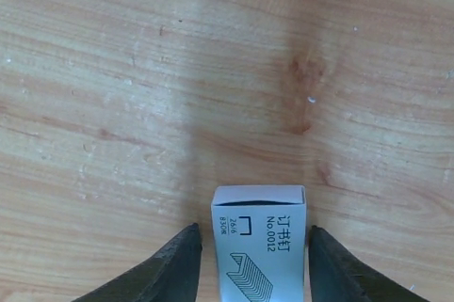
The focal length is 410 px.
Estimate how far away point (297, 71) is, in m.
0.128
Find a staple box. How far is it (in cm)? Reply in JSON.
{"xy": [257, 212], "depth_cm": 12.9}
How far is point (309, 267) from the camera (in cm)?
14.3
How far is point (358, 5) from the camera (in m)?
0.120
